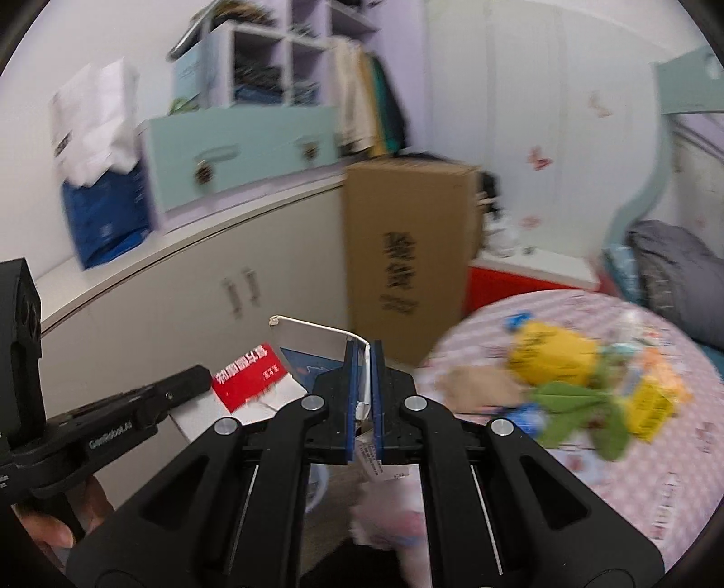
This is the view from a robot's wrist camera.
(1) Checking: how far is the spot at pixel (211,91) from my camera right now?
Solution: About 56.2 centimeters.
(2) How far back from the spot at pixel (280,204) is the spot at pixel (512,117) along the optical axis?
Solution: About 35.6 centimeters.
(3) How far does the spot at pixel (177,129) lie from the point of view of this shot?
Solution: About 48.2 centimeters.
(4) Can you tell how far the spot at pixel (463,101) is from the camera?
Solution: About 117.3 centimeters.
